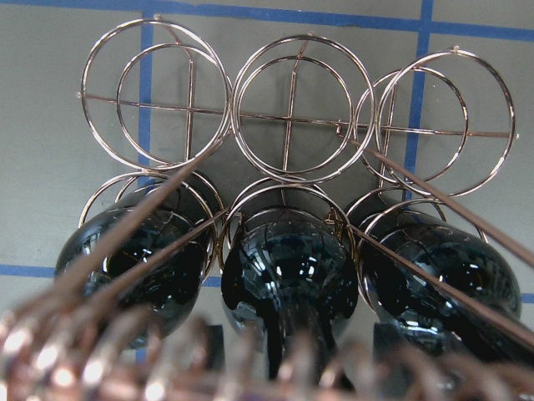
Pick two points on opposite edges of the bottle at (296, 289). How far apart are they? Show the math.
Actual size ≈ 6.1 cm
Edge pixels: (243, 323), (350, 257)
Size in pixels = √((350 - 243)² + (323 - 257)²) = 126 px
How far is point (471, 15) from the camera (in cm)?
32.8
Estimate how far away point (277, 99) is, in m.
0.34
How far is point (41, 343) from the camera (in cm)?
12.6
